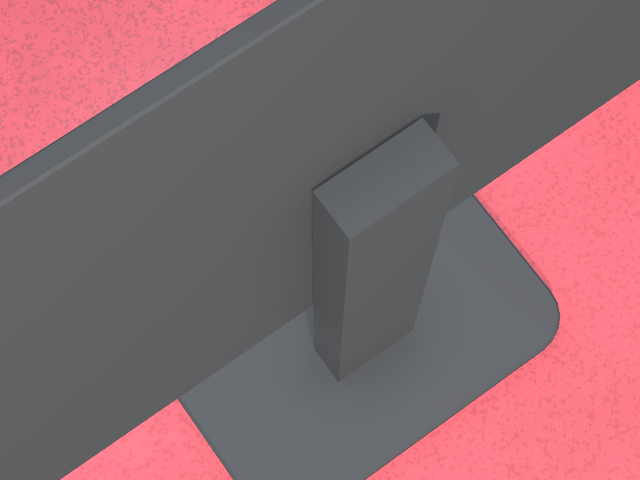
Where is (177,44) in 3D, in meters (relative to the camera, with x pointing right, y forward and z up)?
(-0.092, 0.857, 0.127)

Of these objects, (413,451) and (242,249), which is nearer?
(242,249)

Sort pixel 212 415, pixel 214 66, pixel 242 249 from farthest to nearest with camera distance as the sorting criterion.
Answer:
pixel 212 415, pixel 242 249, pixel 214 66

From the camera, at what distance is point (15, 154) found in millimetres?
833

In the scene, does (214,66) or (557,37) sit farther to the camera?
(557,37)

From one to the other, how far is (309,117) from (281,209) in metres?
0.074

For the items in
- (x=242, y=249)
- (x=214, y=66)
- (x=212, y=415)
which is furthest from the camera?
(x=212, y=415)

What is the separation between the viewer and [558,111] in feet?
2.236

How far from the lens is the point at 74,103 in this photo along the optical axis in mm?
844

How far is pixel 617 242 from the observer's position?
2.677 ft

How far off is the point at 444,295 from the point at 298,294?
160 mm

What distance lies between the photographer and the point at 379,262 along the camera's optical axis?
1.926ft

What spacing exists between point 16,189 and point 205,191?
0.329 feet

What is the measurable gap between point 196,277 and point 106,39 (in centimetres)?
36.8

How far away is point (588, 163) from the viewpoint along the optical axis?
0.832m

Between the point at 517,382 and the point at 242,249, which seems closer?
the point at 242,249

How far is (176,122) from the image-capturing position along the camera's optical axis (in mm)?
394

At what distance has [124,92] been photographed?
84.7 centimetres

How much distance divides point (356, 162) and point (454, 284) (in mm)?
280

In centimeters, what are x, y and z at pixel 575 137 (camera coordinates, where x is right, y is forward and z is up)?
(16.2, 83.8, 6.5)

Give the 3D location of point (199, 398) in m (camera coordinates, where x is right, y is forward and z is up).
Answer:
(-0.071, 0.775, -0.093)

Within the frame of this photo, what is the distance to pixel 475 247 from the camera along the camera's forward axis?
2.638ft

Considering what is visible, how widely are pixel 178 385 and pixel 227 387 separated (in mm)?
119
